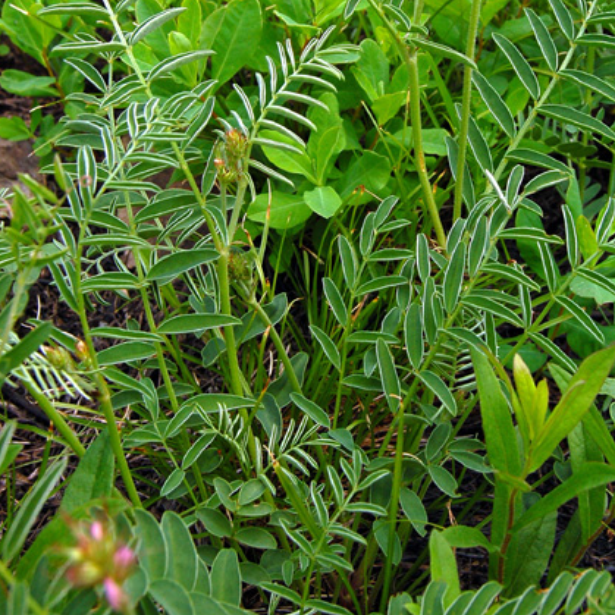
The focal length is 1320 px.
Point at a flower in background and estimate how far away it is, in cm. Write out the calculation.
Location: (102, 562)
Opposite edges: (84, 526), (124, 609)
Size in the image = √((124 − 84)² + (609 − 526)²) = 92 px
Real size ≈ 2.1 cm
Depth = focal length × real size / size in the image = 1320 × 2.1 / 92 = 30.1 cm
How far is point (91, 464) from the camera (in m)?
0.408
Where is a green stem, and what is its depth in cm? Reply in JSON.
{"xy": [473, 25], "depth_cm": 46.1}
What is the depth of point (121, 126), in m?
0.472
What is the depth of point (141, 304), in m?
0.568
